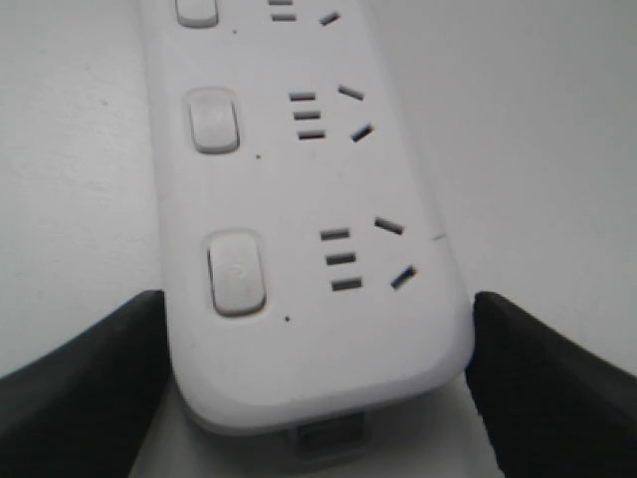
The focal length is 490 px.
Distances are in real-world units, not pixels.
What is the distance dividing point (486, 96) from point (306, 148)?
95 millimetres

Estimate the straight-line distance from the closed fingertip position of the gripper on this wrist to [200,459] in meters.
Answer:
0.041

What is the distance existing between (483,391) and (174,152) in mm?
92

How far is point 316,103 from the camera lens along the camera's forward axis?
0.445ft

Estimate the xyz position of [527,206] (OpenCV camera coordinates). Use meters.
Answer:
(0.072, -0.004, 0.170)

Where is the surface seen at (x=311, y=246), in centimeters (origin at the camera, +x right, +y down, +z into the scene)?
(-0.1, 0.7, 11.6)

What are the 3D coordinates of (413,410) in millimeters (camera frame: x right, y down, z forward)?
(26, 53, 134)

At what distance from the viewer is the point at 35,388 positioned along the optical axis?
0.073 metres

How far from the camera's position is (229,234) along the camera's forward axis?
0.114 m

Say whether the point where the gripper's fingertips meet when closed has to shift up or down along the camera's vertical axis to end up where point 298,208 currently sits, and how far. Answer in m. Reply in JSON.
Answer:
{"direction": "up", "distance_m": 0.034}

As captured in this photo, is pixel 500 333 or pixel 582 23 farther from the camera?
pixel 582 23

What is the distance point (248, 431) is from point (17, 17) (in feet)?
0.522

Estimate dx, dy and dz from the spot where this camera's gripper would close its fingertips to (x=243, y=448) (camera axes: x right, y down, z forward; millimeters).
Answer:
(-20, 26, 4)

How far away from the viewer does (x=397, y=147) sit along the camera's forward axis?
0.133 metres

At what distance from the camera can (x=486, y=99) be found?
18.8 centimetres

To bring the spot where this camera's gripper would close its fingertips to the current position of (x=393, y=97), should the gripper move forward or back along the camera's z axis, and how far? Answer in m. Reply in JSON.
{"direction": "forward", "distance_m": 0.023}

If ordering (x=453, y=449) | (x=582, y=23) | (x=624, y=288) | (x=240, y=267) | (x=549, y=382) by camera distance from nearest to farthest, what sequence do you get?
(x=549, y=382) < (x=240, y=267) < (x=453, y=449) < (x=624, y=288) < (x=582, y=23)

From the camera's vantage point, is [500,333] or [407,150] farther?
[407,150]

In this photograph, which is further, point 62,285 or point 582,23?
point 582,23

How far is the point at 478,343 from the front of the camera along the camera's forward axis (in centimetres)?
11.3

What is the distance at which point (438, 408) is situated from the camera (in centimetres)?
13.5

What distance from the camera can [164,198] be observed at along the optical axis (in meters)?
0.118

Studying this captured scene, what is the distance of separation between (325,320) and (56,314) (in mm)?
74

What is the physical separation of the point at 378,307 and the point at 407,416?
1.61 inches

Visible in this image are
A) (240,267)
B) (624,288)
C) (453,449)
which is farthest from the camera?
(624,288)

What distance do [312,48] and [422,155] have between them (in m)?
0.055

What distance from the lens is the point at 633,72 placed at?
0.684 ft
